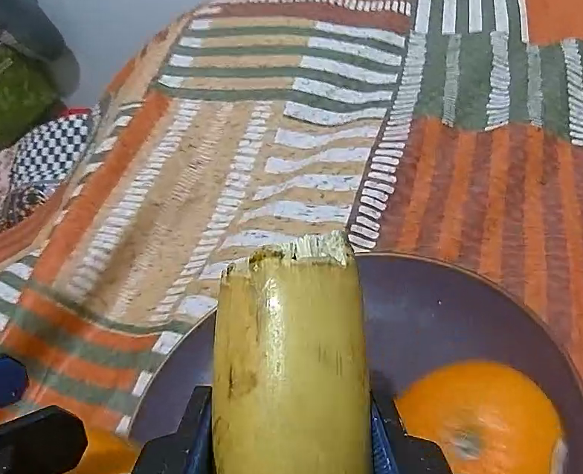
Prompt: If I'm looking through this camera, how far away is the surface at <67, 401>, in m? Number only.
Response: 0.223

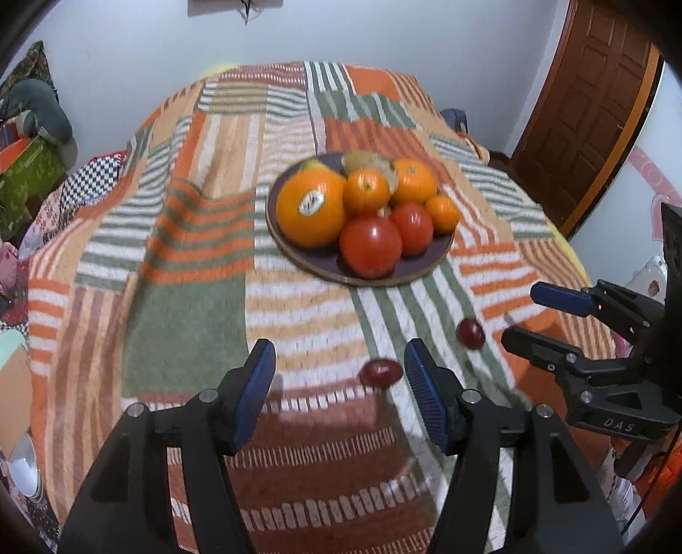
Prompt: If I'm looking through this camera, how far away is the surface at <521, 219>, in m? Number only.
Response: 0.298

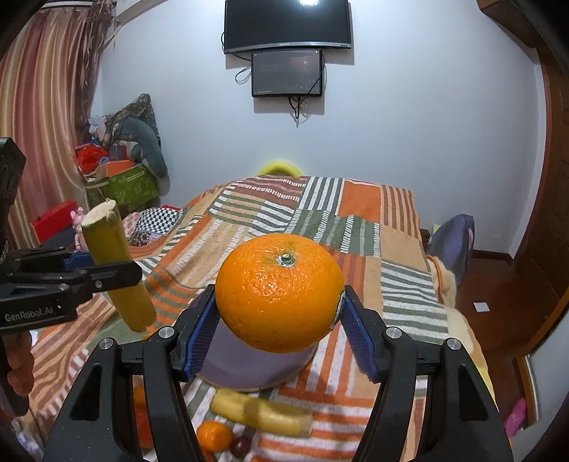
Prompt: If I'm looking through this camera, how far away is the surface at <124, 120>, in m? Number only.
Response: 1.133

